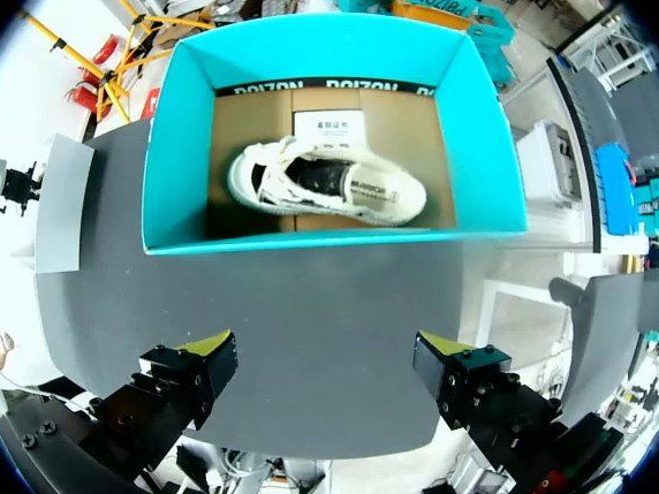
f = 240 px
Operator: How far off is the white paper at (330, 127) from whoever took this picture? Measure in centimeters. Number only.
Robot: 34.6
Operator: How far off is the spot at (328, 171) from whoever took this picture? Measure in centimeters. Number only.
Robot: 28.3
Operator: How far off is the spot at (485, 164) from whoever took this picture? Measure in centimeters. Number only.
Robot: 24.9
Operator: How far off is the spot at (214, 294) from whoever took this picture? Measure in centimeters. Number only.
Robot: 34.4
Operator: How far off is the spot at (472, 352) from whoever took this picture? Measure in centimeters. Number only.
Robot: 7.9
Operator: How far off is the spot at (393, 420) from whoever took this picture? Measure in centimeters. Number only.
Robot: 35.0
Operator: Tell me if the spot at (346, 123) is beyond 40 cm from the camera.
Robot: No
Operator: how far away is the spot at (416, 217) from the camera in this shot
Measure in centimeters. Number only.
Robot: 34.3
